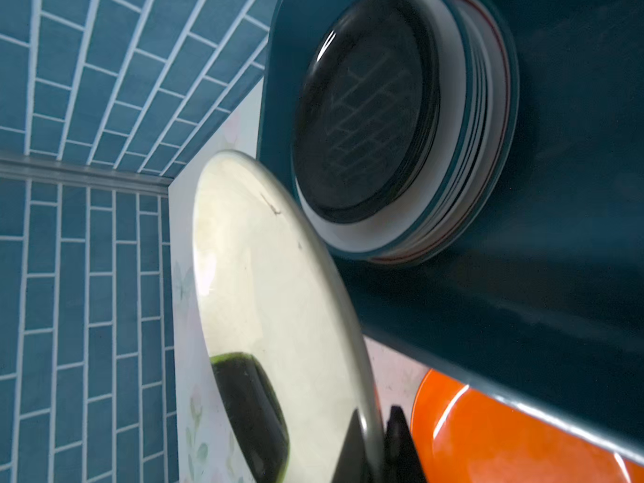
1. Tell me if point [144, 27] is beyond 6.6in from the camera.
yes
2. How much more distant from the viewpoint is point [50, 105] than point [600, 411]? A rough figure will do. Tell me briefly.
Looks like 17in.
3. What depth would a depth sensor at the camera report for point [122, 438]? A rough figure will do. Tell me briefly.
Around 27in.
4. Need depth of point [207, 69] from the camera. A rough figure will do. Answer in a sentence.
I'd estimate 19in.
5. Out of point [328, 214] and point [593, 72], which one is the farther away? Tell me briefly.
Probably point [328, 214].
